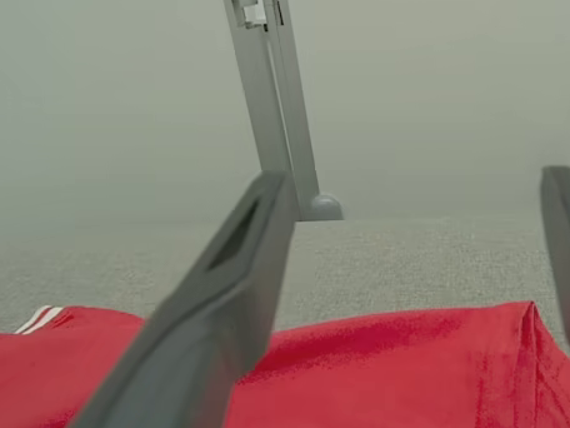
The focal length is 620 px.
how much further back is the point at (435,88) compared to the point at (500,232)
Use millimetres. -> 264
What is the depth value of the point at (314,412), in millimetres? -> 289
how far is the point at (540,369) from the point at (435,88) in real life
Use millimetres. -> 471
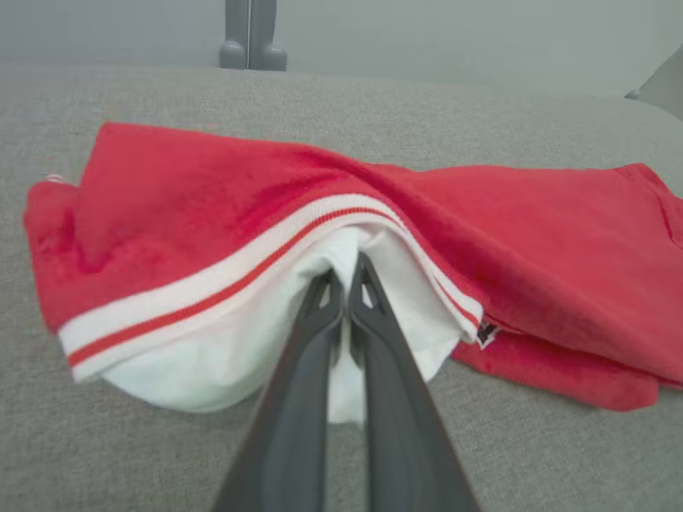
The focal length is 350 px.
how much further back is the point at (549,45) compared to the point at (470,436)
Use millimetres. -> 516
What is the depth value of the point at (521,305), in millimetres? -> 152
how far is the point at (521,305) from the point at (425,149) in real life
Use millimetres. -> 150
